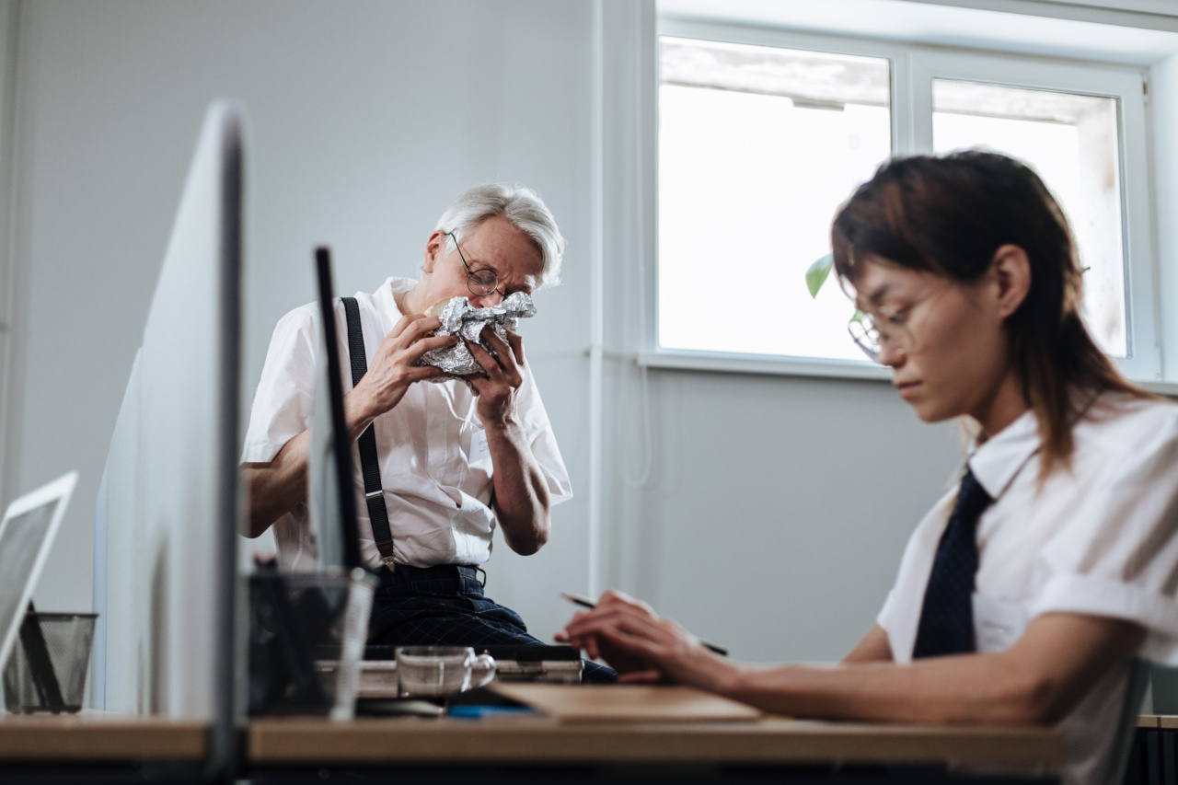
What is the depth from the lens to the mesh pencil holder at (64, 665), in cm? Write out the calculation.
Edge pixels: (50, 612), (50, 710)
Real size parallel to the image plane: about 11.5 cm
Apparent size = 710 - 612 = 98 px
Focal length: about 1100 px
Distance from the camera = focal length * real size / apparent size = 1100 * 11.5 / 98 = 129.1 cm
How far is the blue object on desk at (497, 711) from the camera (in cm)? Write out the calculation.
Edge pixels: (446, 711), (536, 712)
Real size parallel to the image plane: about 6.3 cm
Apparent size = sqrt((536 - 446)^2 + (712 - 711)^2) = 90 px
Distance from the camera = focal length * real size / apparent size = 1100 * 6.3 / 90 = 77.0 cm
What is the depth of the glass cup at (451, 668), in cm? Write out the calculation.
Edge pixels: (396, 670), (495, 670)
Real size parallel to the image plane: about 9.6 cm
Apparent size = 495 - 396 = 99 px
Distance from the camera = focal length * real size / apparent size = 1100 * 9.6 / 99 = 106.7 cm
